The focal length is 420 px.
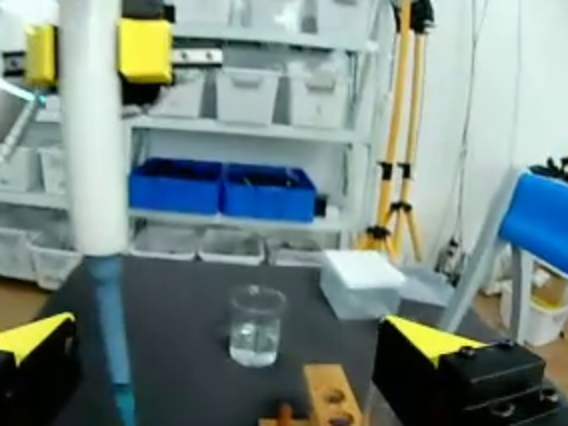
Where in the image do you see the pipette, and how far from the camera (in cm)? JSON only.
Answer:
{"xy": [91, 105], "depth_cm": 13.7}

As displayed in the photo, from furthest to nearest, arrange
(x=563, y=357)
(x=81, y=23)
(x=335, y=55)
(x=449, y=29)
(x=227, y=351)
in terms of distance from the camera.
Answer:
(x=449, y=29) > (x=563, y=357) > (x=335, y=55) > (x=227, y=351) > (x=81, y=23)

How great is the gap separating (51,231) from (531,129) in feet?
10.310

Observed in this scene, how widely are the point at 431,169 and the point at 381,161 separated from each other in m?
0.862

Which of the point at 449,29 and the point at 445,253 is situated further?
the point at 445,253

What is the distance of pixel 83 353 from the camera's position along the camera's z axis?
17.80 inches

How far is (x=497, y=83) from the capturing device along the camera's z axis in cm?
250.2

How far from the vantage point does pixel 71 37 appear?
0.411 ft

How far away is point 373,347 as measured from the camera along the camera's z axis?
1.836ft

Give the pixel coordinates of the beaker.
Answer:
(259, 323)

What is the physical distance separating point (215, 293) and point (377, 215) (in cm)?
137.1

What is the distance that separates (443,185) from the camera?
2.602m

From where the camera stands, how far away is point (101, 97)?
0.452 ft

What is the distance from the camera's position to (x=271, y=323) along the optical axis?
47.8 cm

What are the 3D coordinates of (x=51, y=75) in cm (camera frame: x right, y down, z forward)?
(-8.6, -5.1, 13.4)

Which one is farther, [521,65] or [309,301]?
[521,65]

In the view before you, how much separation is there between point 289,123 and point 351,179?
0.621m

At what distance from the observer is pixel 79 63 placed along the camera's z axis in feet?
0.424

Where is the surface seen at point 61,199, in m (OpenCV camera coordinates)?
(-1.067, -0.053, 1.831)
